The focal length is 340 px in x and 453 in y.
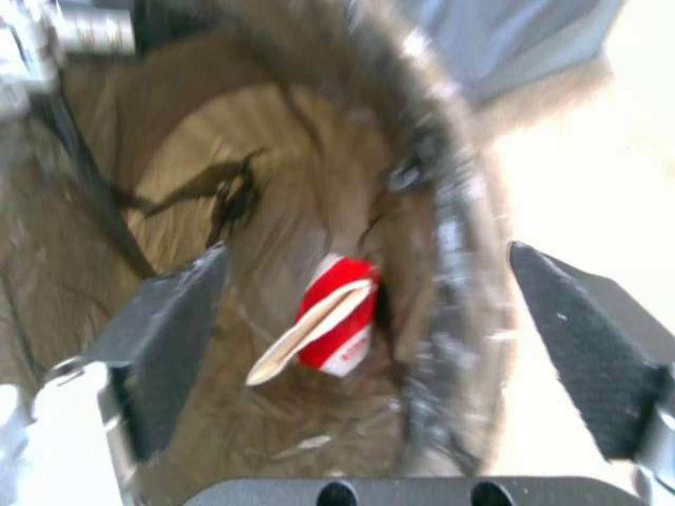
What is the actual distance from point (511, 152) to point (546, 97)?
13.0cm

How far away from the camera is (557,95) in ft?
2.143

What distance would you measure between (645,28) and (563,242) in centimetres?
36.0

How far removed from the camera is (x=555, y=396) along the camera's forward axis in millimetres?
443

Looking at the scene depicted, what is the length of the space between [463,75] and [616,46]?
372 mm

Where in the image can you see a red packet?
(336, 325)

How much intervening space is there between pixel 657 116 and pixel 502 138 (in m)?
0.261

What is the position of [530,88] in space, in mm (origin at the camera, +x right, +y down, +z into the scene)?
(377, -246, 674)

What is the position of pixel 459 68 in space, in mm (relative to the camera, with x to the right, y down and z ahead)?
(189, -220, 541)

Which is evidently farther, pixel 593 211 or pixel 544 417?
pixel 593 211

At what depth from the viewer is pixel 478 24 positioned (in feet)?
1.659

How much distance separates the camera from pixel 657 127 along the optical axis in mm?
589

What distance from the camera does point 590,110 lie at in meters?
0.629

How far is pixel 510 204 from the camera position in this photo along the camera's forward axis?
1.890 feet

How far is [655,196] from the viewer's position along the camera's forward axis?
21.17 inches

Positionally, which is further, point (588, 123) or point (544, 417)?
point (588, 123)

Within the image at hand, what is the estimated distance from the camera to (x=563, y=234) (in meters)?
0.535
